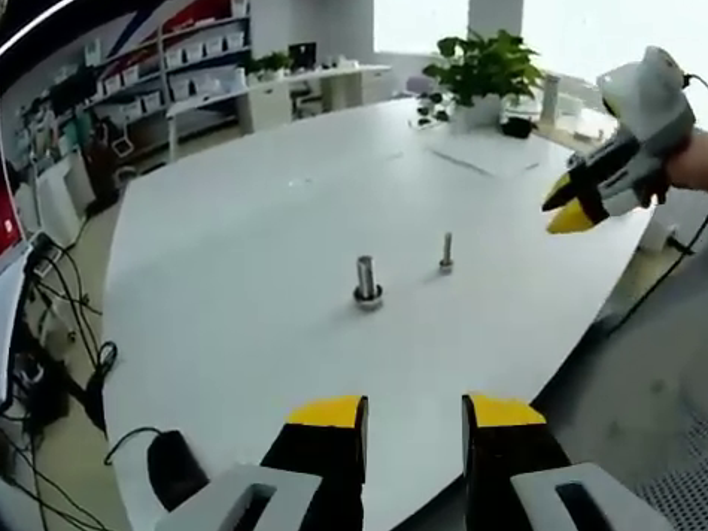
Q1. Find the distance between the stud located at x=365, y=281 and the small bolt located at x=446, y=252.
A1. I'd say 12.3 centimeters.

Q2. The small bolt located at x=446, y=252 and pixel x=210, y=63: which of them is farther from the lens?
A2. It's pixel x=210, y=63.

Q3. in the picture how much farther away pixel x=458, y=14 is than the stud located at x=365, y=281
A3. Looks like 220.4 centimeters.

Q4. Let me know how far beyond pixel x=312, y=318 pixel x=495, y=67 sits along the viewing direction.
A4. by 40.5 centimeters

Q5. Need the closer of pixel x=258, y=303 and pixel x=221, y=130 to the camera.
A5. The nearer one is pixel x=258, y=303.

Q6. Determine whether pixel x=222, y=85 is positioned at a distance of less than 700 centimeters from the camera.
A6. yes

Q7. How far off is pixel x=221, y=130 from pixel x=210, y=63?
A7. They're about 134.6 centimeters apart.

